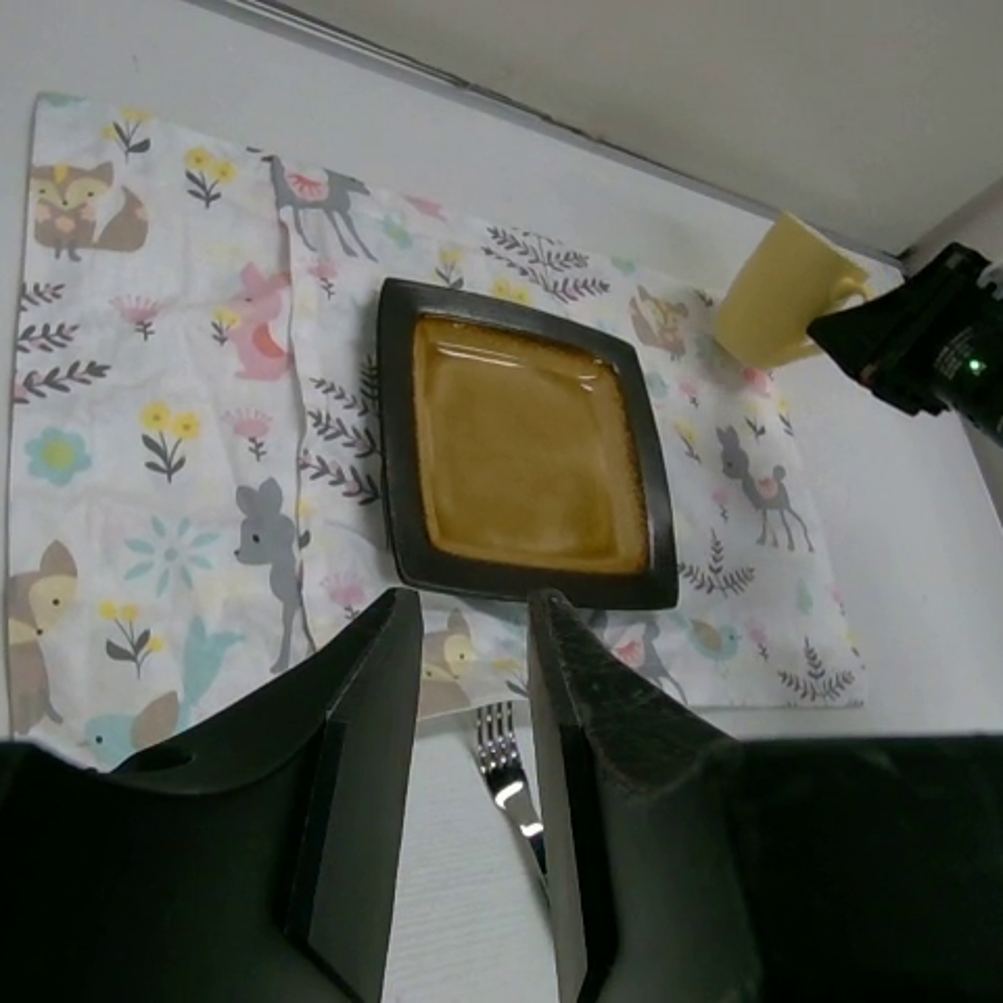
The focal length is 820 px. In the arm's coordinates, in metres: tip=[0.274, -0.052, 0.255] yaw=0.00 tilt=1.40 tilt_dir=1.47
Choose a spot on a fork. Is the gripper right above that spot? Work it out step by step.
Fork: pixel (498, 747)
Going straight down, the gripper lands at: (187, 792)
Offset right in the image ≈ 0.150 m
Offset up in the image ≈ 0.035 m
Image right, in the arm's axes = (cos(yaw), sin(yaw)) = (cos(0.00), sin(0.00)) = (1.000, 0.000)
Image up, in the arm's axes = (-sin(yaw), cos(yaw)) = (0.000, 1.000)
Move = offset right · image right + offset up · image up = 0.150 · (1.000, 0.000) + 0.035 · (0.000, 1.000) = (0.150, 0.035) m
New position = tip + move = (0.274, -0.052) + (0.150, 0.035) = (0.424, -0.017) m
Length of the move = √(0.150² + 0.035²) = 0.154 m
Lined up (within 0.02 m)? 0.154 ≥ 0.02, so no
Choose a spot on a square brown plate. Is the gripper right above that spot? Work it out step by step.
Square brown plate: pixel (525, 475)
Going straight down, the gripper lands at: (187, 792)
Offset right in the image ≈ 0.163 m
Offset up in the image ≈ 0.197 m
Image right, in the arm's axes = (cos(yaw), sin(yaw)) = (cos(0.00), sin(0.00)) = (1.000, 0.000)
Image up, in the arm's axes = (-sin(yaw), cos(yaw)) = (0.000, 1.000)
Move = offset right · image right + offset up · image up = 0.163 · (1.000, 0.000) + 0.197 · (0.000, 1.000) = (0.163, 0.197) m
New position = tip + move = (0.274, -0.052) + (0.163, 0.197) = (0.437, 0.145) m
Length of the move = √(0.163² + 0.197²) = 0.256 m
Lined up (within 0.02 m)? 0.256 ≥ 0.02, so no
